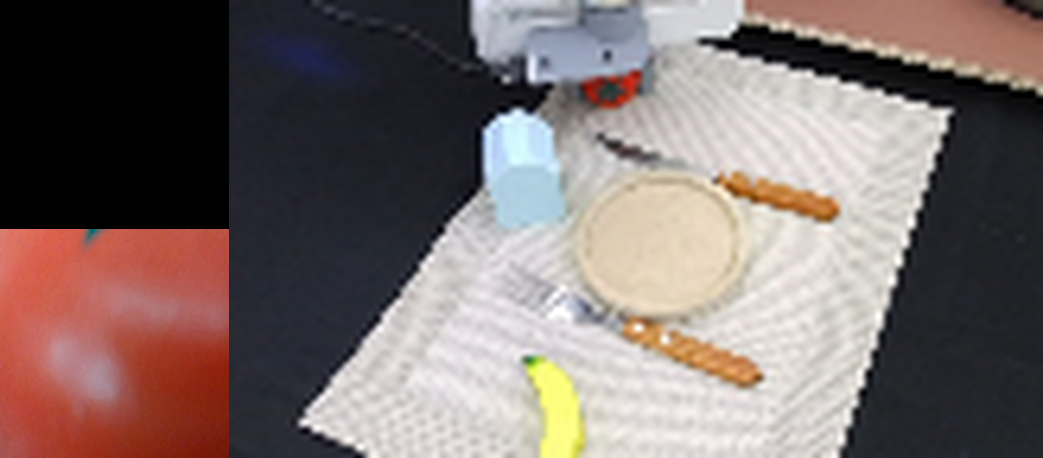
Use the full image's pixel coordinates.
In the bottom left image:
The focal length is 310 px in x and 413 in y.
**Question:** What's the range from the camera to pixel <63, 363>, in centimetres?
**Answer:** About 4.4 centimetres

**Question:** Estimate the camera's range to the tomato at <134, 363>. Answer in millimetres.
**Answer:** About 43 millimetres

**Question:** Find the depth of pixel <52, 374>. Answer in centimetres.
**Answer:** About 4.5 centimetres

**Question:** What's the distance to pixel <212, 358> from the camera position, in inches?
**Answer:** About 1.7 inches

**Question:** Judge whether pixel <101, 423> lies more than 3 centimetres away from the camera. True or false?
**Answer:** True

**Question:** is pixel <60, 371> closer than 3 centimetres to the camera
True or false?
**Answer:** False

